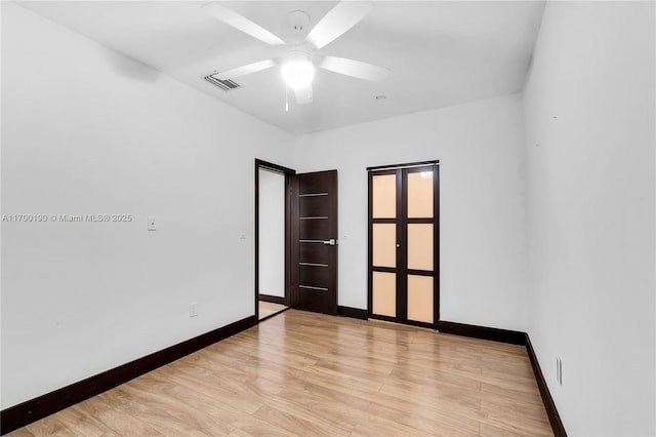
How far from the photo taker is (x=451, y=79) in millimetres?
3090

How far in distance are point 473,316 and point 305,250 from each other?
94.5 inches

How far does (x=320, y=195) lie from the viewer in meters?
4.65

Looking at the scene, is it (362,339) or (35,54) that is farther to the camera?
(362,339)

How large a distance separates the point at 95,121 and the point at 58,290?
130 centimetres

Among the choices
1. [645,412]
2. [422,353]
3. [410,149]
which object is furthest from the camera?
[410,149]

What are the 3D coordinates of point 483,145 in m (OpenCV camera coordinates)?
(1.77, -0.84, 3.59)

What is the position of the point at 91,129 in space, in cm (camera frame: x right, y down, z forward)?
(-184, -69, 245)

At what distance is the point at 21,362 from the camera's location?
2043 mm

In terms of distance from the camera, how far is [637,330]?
918 millimetres

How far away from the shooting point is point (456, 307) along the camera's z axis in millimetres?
3719

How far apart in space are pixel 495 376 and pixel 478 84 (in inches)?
109

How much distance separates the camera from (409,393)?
7.93 ft

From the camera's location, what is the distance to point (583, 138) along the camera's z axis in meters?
1.38

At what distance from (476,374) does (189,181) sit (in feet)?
10.7

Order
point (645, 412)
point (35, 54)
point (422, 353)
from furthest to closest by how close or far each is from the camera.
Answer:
point (422, 353)
point (35, 54)
point (645, 412)

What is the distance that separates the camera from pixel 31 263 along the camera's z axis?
6.92ft

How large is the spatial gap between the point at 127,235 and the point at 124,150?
2.37ft

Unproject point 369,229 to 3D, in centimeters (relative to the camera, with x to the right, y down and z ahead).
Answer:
(57, 15, 432)

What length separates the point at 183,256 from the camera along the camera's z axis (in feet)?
10.3

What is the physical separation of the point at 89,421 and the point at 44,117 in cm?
209

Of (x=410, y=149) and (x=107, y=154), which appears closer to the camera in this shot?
(x=107, y=154)
